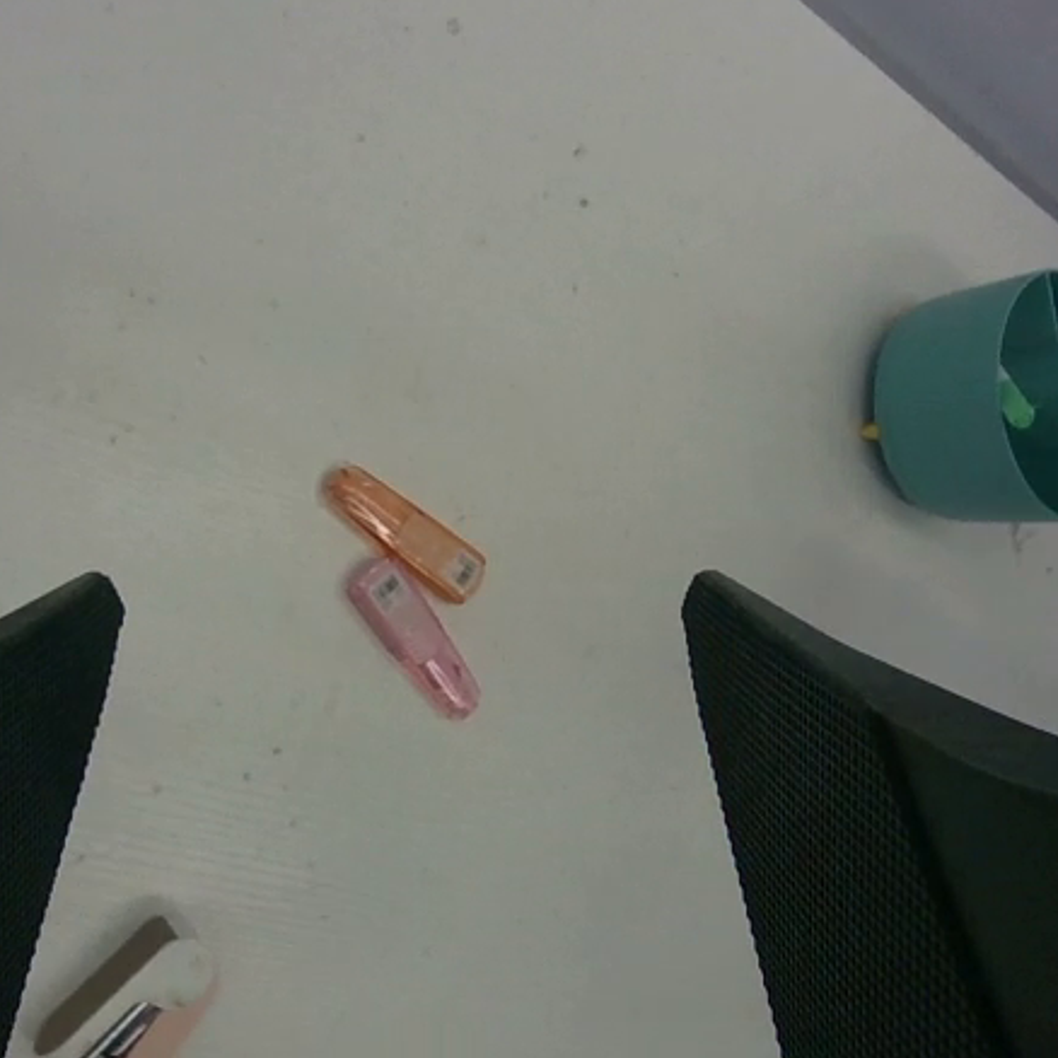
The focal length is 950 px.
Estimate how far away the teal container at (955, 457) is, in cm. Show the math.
Physical size ≈ 13.9 cm
Edges: (1007, 281), (1007, 520)
Apparent size = 520 − 281 = 239 px
Distance from the camera = focal length × physical size ÷ apparent size = 950 × 13.9 ÷ 239 = 55.3 cm
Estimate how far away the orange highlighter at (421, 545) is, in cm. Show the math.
Physical size ≈ 8.5 cm
Edges: (328, 477), (476, 586)
Apparent size = √((476 − 328)² + (586 − 477)²) = 184 px
Distance from the camera = focal length × physical size ÷ apparent size = 950 × 8.5 ÷ 184 = 43.9 cm
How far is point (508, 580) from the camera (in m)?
0.458
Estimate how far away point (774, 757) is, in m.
0.114
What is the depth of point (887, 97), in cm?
63.0
